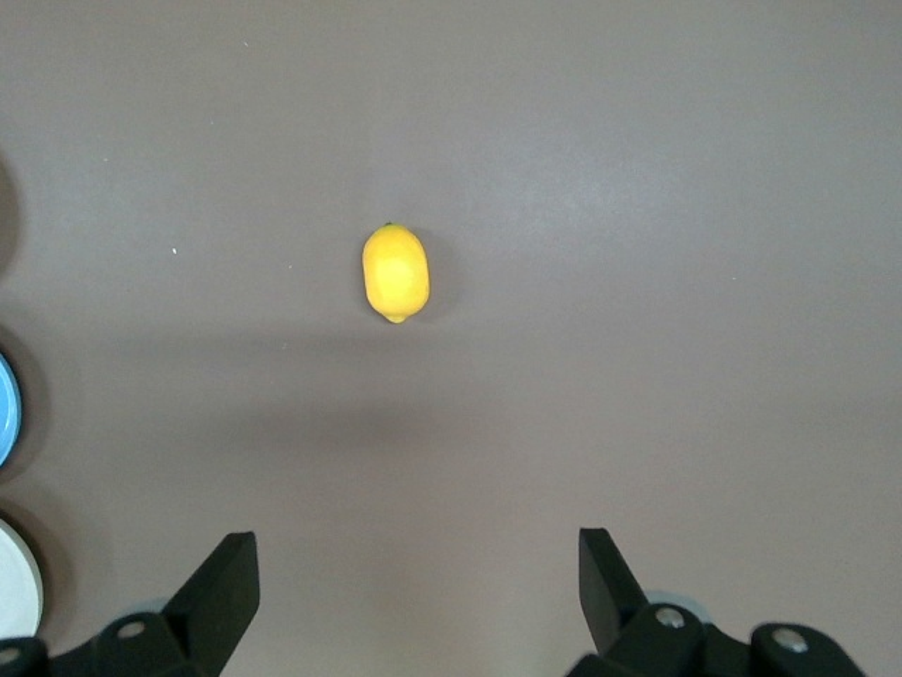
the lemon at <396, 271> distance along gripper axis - 13.1 inches
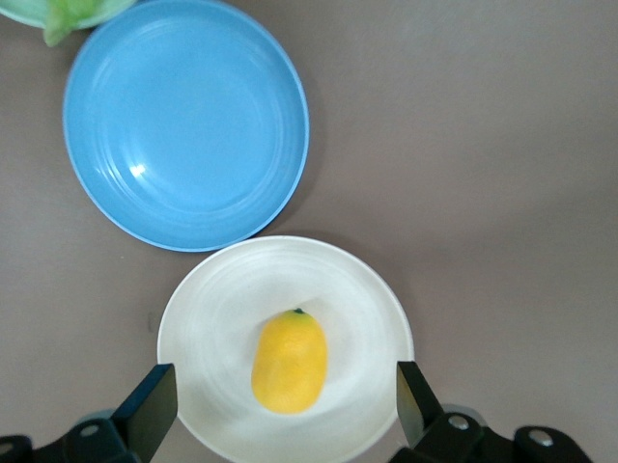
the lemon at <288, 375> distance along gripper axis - 4.5 inches
